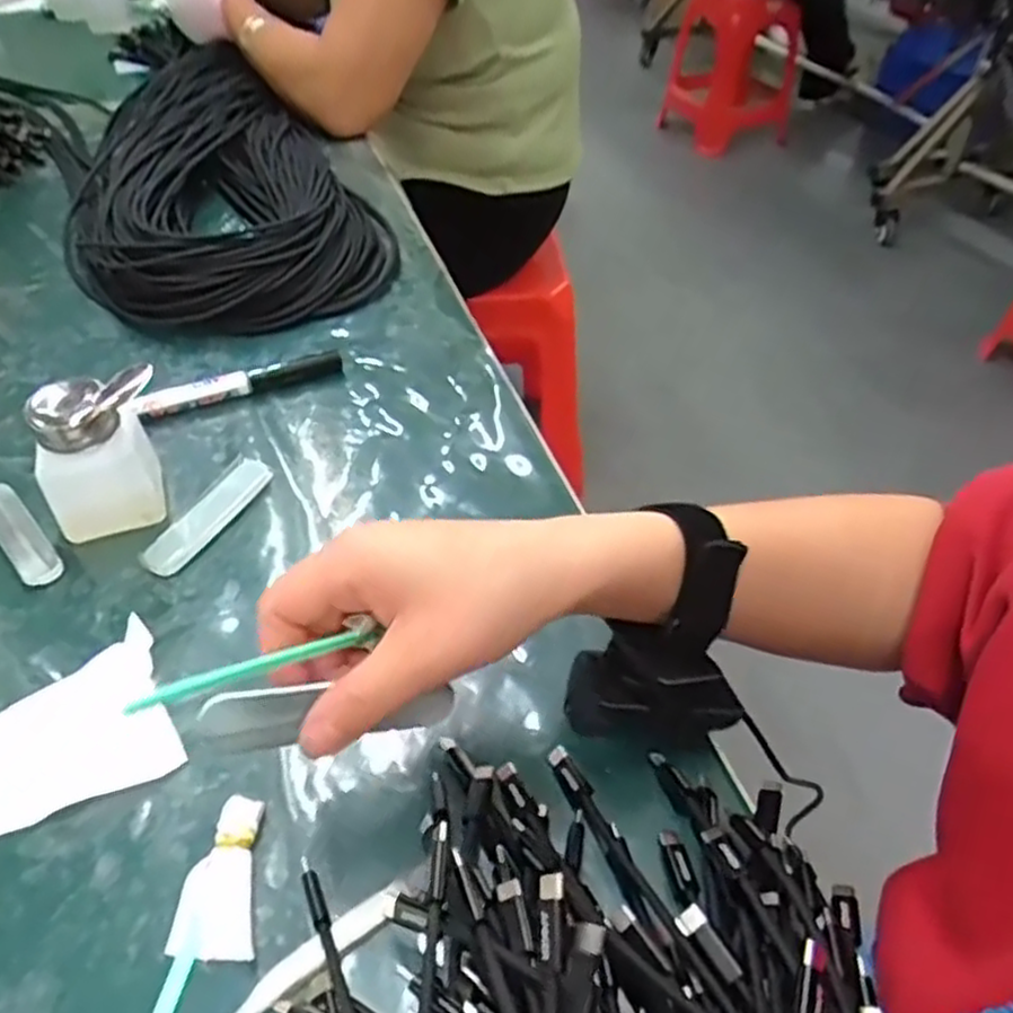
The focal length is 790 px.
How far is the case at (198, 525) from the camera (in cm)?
43.5
